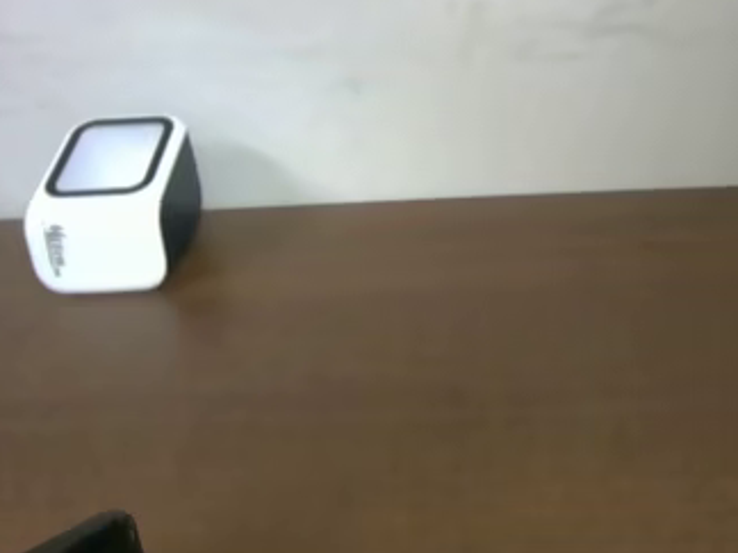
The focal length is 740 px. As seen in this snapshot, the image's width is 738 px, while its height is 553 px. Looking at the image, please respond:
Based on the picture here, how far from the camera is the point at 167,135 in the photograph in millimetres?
568

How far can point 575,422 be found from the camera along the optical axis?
0.364m

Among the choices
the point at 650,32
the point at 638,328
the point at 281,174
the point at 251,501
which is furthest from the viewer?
the point at 281,174

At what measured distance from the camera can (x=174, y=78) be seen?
24.24 inches

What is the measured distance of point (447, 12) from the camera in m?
0.559

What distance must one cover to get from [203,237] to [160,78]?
0.425 ft

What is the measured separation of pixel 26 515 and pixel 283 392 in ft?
0.423

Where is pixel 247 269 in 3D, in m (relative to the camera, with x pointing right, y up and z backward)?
(-0.084, 0.005, -0.556)

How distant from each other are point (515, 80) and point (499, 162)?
7.0 centimetres

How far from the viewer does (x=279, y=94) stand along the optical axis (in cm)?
61.0

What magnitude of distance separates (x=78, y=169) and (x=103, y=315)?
0.353ft

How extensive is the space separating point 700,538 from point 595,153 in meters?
0.379

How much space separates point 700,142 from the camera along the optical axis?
58.0cm

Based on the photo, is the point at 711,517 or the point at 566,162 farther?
the point at 566,162

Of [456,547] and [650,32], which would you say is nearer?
[456,547]

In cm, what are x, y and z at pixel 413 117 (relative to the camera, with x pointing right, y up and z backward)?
(3.8, 12.9, -60.4)

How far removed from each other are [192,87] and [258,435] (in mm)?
335

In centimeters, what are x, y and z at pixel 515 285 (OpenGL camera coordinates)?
(10.0, -0.6, -49.1)

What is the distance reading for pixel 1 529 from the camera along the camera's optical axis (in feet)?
1.175

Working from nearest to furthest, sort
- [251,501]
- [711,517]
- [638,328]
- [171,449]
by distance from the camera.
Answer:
[711,517] → [251,501] → [171,449] → [638,328]

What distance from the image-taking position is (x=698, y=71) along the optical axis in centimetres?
55.3

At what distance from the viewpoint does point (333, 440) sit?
0.379 m

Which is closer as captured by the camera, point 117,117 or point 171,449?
point 171,449
